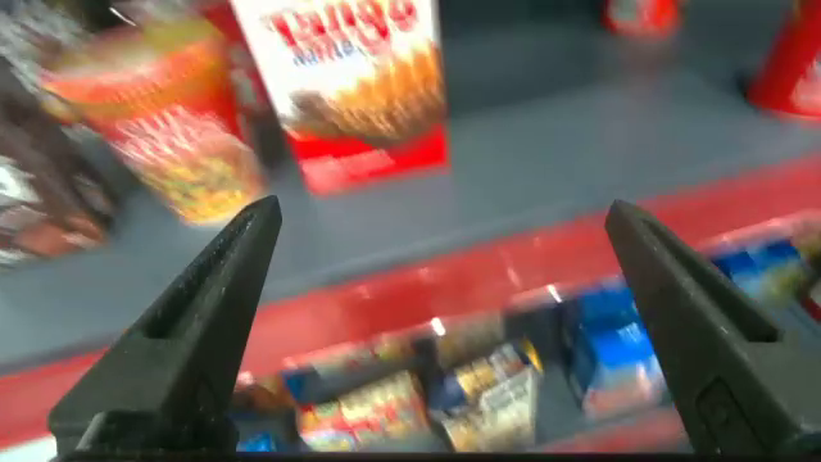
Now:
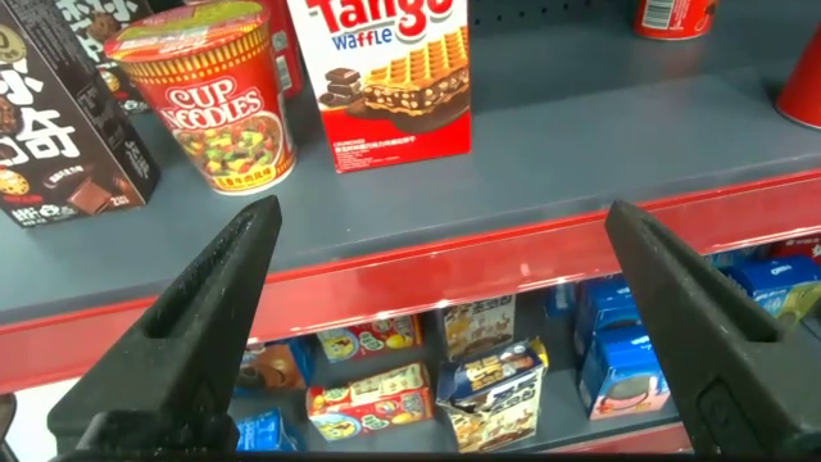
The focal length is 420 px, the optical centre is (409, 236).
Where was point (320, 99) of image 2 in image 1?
[283, 119]
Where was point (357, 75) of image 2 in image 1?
[321, 94]
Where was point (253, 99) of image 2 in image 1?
[210, 124]
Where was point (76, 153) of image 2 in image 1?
[19, 192]
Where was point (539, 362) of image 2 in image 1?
[528, 362]
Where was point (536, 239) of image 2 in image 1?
[520, 251]
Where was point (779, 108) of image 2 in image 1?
[751, 99]
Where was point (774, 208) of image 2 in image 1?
[754, 202]
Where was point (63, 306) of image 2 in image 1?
[16, 362]
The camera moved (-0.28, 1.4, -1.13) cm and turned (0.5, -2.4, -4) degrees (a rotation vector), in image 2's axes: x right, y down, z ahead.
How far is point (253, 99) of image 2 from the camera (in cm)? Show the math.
In image 1: (210, 124)
Lens distortion: small
With the camera's turn undone = (210, 124) rotated by (-0.5, 2.4, 4) degrees = (239, 117)
Disparity in y = 117 - 99 = 18 px
Pixels from centre = 117 - 236 = -119 px
Depth = (focal length * move down - pixels from centre * move ahead) / disparity = (420 * 1.4 - (-119) * (-1.13)) / 18 = (588 - 134.47) / 18 = 453.53 / 18 = 25.2 cm
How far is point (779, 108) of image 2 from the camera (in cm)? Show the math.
In image 1: (751, 99)
Lens distortion: small
With the camera's turn undone = (751, 99) rotated by (-0.5, 2.4, 4) degrees = (789, 124)
Disparity in y = 124 - 108 = 16 px
Pixels from centre = 124 - 236 = -112 px
Depth = (focal length * move down - pixels from centre * move ahead) / disparity = (420 * 1.4 - (-112) * (-1.13)) / 16 = (588 - 126.56) / 16 = 461.44 / 16 = 28.8 cm
